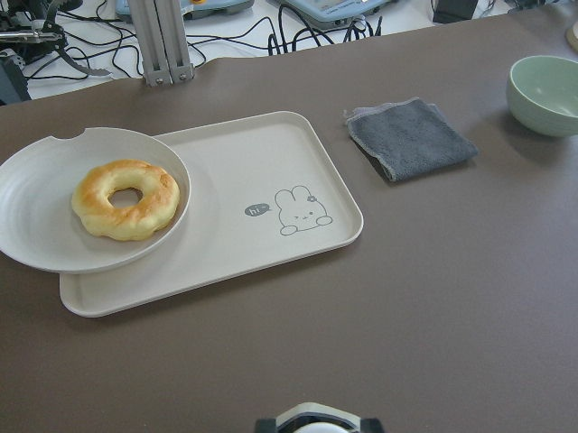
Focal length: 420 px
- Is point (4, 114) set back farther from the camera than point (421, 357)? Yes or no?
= yes
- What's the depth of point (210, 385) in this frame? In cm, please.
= 35.2
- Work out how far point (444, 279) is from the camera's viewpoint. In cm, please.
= 42.0
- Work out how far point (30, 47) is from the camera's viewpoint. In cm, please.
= 77.6
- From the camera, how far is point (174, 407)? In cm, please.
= 34.1
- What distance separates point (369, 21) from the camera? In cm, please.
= 92.8
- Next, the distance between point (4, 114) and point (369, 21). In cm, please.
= 73.4
